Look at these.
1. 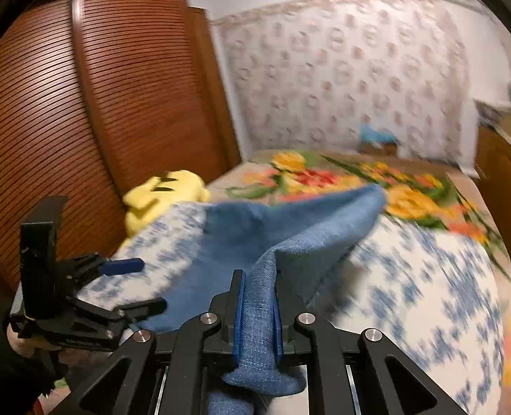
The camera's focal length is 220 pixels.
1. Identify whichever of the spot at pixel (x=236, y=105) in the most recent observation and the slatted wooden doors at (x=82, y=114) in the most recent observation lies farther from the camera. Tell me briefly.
The spot at pixel (x=236, y=105) in the most recent observation lies farther out.
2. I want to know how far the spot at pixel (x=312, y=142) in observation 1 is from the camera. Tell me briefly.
1.87 m or so.
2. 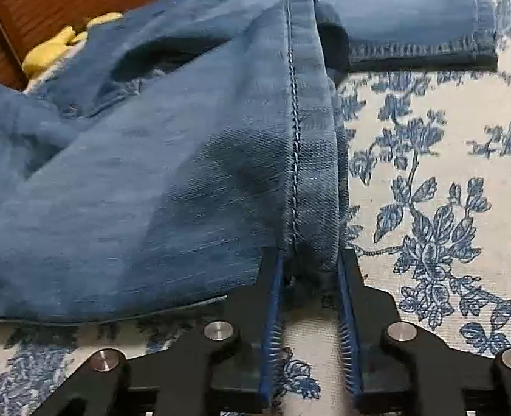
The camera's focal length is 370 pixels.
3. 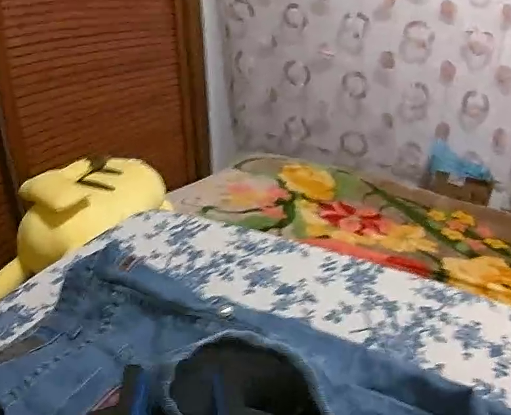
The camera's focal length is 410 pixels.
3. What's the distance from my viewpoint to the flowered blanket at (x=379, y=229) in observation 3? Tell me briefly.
Estimated at 1.09 m.
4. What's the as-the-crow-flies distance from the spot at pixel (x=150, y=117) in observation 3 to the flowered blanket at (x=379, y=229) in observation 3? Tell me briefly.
Roughly 0.72 m.
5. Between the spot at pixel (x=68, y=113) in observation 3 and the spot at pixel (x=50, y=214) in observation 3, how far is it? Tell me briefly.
My estimate is 0.34 m.
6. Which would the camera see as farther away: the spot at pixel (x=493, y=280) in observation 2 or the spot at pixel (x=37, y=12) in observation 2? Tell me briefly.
The spot at pixel (x=37, y=12) in observation 2 is further.
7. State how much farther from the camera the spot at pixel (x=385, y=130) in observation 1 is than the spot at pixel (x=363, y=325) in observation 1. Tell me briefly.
1.33 m behind.
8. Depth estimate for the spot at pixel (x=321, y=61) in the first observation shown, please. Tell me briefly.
1.45 m or so.
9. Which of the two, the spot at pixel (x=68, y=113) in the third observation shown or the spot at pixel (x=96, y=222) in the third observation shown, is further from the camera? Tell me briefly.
the spot at pixel (x=68, y=113) in the third observation shown
